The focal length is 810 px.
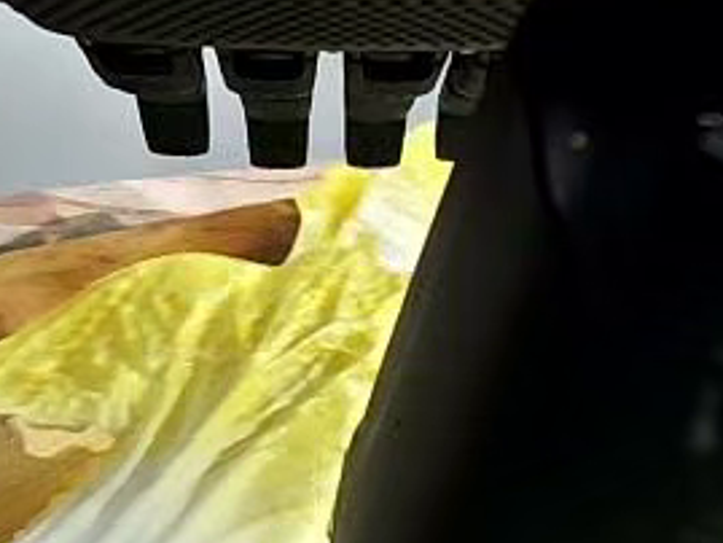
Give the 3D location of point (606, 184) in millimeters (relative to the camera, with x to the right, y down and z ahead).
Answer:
(16, -6, 52)

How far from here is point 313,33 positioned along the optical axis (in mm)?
86

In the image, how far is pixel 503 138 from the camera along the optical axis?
5.7 centimetres

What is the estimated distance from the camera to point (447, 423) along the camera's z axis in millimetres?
63

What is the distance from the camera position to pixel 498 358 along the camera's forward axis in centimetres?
5.8

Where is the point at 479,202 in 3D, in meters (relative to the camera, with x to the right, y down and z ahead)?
(0.009, -0.005, 0.059)

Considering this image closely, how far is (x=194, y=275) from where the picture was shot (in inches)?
8.04

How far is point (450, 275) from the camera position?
63 millimetres

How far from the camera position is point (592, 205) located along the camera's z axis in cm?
5.2

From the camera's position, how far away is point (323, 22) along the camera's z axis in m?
0.08

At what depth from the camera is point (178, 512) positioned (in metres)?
0.15

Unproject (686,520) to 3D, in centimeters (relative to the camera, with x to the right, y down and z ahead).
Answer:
(2.3, 1.8, 5.9)
